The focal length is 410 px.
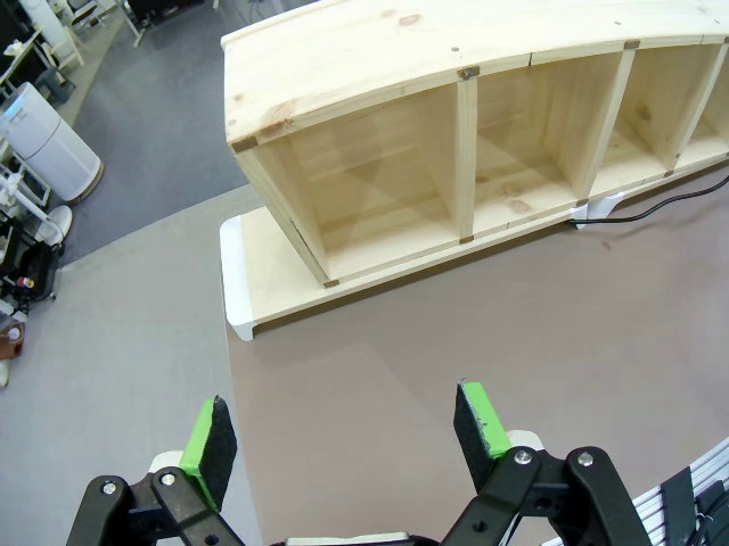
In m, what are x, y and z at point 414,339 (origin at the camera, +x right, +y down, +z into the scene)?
(0.068, 0.083, 0.558)

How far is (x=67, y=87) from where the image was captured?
7.709 ft

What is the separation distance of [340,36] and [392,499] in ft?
1.727

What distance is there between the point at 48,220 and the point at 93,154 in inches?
15.60

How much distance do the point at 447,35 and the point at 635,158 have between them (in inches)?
16.23

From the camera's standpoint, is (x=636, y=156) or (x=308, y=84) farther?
(x=636, y=156)

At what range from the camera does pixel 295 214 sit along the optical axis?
16.90 inches

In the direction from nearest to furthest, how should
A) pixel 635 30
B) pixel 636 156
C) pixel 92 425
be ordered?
pixel 635 30 → pixel 636 156 → pixel 92 425

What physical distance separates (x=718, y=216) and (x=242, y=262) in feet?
2.674

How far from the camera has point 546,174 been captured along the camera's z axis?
548mm

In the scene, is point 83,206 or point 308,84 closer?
point 308,84

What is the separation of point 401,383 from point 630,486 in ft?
1.130

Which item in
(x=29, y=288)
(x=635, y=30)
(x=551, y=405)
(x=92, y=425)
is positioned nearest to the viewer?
(x=635, y=30)

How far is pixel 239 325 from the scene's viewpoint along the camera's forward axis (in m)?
0.564

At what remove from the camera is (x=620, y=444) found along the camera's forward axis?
43.3 centimetres

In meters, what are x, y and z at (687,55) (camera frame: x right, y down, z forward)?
(0.428, -0.297, 0.363)

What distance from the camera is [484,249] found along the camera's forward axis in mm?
593

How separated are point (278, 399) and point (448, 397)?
0.769 ft

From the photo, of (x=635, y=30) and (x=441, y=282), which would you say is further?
(x=441, y=282)

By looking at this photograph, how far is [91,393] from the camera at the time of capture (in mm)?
1041

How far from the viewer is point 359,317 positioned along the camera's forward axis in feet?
1.924

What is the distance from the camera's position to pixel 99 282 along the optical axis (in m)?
1.226

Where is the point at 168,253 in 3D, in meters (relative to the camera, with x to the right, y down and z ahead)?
(-0.621, -0.082, 1.208)
